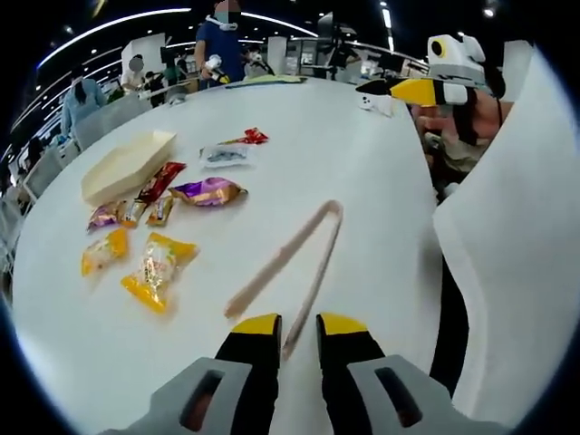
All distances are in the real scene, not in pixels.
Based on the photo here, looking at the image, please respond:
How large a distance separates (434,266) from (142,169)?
370mm

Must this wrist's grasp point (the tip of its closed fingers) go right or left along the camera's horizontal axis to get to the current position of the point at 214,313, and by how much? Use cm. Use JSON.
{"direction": "left", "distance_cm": 5.6}

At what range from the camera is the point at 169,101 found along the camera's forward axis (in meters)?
0.604

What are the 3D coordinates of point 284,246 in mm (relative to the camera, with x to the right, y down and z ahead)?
(-9, 19, 163)

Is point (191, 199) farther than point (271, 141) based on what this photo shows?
No

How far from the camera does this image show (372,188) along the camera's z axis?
0.756 feet

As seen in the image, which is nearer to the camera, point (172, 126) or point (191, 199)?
point (191, 199)

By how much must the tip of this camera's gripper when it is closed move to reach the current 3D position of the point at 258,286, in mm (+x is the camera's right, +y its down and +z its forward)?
(-24, -4, 13)

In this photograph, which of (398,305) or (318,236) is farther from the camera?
(318,236)

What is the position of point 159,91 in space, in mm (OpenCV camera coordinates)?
(-2219, -2177, 1985)

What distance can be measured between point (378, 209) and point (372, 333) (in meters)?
0.136

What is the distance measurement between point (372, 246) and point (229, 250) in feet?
0.420

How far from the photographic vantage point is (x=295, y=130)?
1.129 feet

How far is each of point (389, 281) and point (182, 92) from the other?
3.304 feet

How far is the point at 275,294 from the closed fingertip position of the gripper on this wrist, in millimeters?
15

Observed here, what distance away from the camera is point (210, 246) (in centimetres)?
15.8

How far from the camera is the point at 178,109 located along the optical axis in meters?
0.539

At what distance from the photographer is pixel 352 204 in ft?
0.676

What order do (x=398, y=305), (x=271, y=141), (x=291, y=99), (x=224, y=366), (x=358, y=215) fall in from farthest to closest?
(x=291, y=99), (x=271, y=141), (x=358, y=215), (x=398, y=305), (x=224, y=366)

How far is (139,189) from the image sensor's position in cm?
19.5

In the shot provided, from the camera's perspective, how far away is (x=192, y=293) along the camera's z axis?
0.418 ft

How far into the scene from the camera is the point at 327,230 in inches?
7.02

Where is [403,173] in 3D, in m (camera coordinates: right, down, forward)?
(0.177, -0.083, 0.269)

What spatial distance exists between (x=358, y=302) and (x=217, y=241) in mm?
129

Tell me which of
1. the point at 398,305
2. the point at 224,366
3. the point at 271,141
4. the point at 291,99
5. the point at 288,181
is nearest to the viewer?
the point at 224,366

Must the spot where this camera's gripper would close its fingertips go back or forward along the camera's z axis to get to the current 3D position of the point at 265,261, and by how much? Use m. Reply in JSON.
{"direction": "forward", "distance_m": 0.028}

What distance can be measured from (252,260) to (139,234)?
136 millimetres
